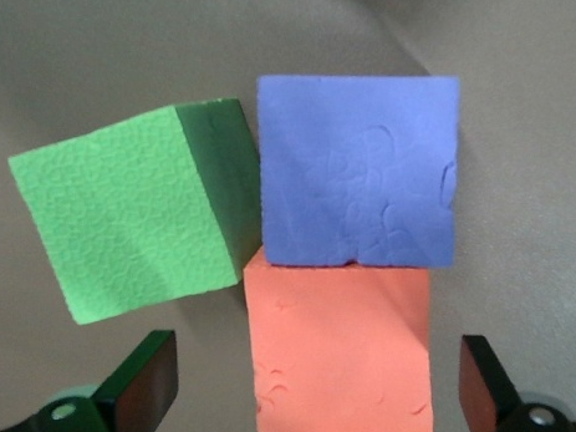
If the picture were gradually cropped from its left side, which of the purple block at (x=358, y=150) or the green block at (x=144, y=203) would survive longer? The purple block.
Picture this frame reflected across its vertical center line. On which side of the green block at (x=144, y=203), right or left, does the purple block at (x=358, y=150) land? Left.
Discarding the one that sits lower in the picture, which of the green block at (x=144, y=203) or the orange block at (x=339, y=333) is kept? The green block.
